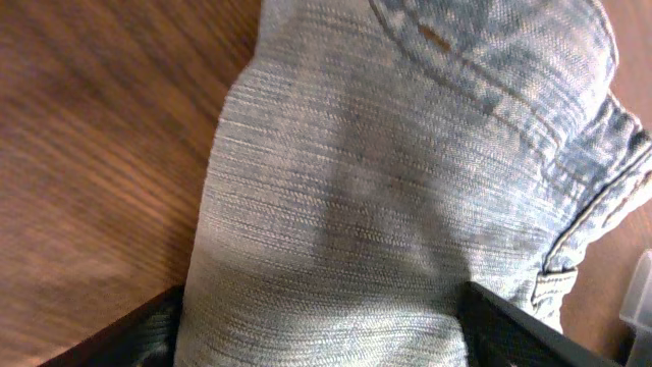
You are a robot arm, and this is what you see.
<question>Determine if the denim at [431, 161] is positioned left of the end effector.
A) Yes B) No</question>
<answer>B</answer>
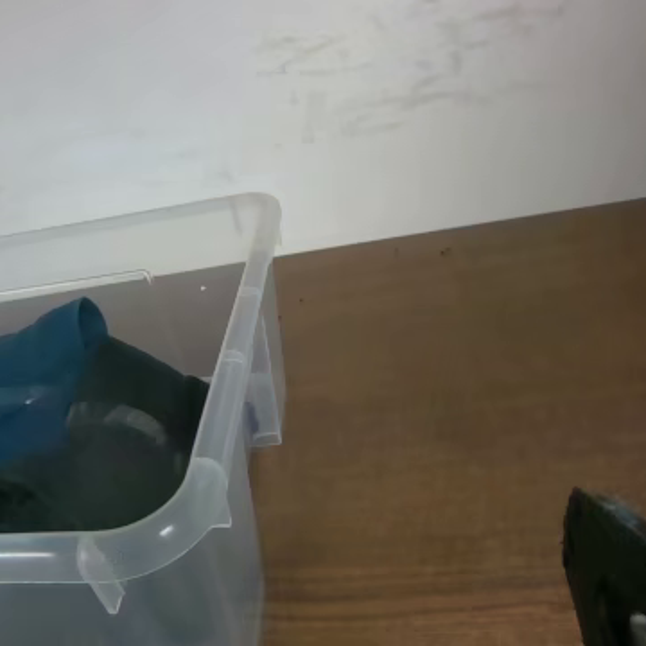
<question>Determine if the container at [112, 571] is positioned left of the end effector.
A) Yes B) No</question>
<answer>A</answer>
